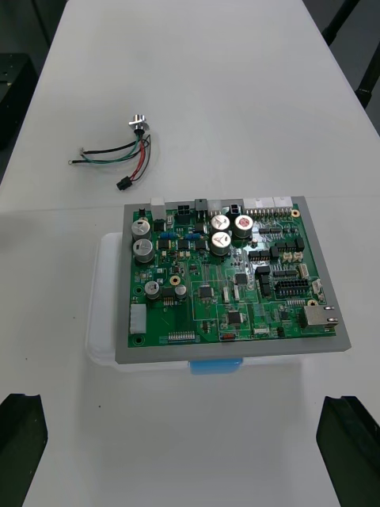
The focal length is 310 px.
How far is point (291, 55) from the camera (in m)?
0.77
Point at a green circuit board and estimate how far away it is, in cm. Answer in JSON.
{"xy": [253, 289], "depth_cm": 27.4}
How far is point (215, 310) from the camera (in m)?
0.27
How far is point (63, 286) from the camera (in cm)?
43.5
